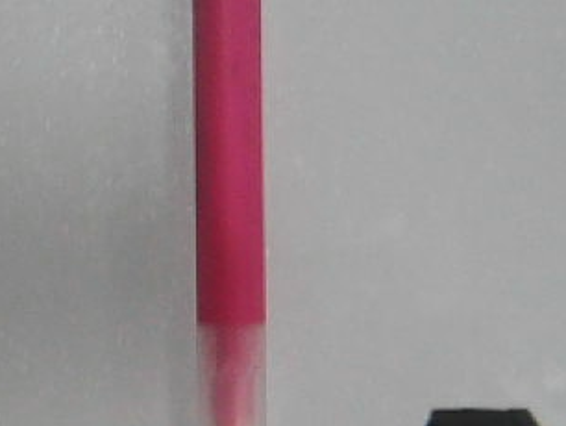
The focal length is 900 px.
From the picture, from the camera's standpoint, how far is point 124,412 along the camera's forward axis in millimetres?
206

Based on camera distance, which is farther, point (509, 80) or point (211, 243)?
point (509, 80)

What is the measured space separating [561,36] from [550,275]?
0.06 metres

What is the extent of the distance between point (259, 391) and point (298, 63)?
7.7cm

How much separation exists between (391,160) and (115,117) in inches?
2.57

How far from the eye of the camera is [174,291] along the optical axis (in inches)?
8.23

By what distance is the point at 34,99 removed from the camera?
211mm

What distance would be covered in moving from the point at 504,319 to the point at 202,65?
0.296ft

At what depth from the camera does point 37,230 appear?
0.683ft

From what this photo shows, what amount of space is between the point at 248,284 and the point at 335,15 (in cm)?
6.8

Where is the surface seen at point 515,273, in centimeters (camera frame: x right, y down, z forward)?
(5.3, 1.4, 21.6)

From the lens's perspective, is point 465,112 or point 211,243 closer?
point 211,243

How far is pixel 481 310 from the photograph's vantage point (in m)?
0.21

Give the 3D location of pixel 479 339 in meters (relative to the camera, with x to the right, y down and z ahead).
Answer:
(0.045, 0.029, 0.214)

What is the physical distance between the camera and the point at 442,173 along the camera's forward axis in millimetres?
217

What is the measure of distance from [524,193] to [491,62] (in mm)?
32

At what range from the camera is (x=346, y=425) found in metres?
0.21

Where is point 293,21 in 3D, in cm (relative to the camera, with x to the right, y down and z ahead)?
(0.2, -4.5, 21.8)

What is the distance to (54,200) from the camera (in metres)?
0.21

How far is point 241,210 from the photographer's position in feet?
0.65
